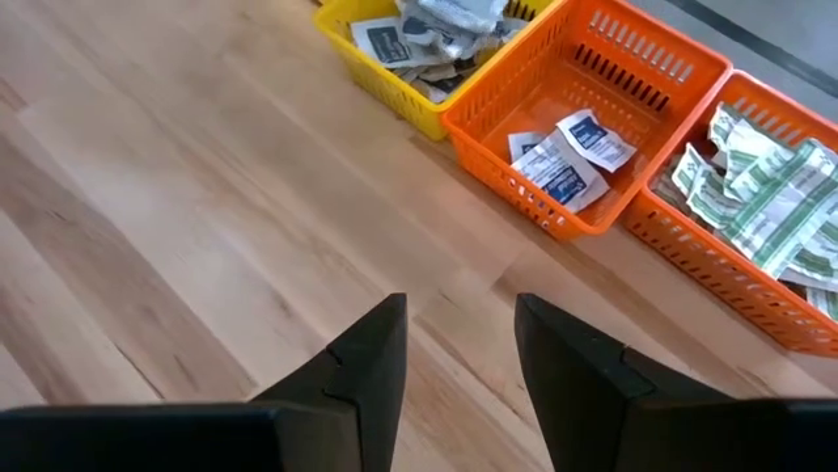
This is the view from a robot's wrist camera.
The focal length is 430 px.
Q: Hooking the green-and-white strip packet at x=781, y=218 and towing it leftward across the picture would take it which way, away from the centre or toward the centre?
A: toward the centre
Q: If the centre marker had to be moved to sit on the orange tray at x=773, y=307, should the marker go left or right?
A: right
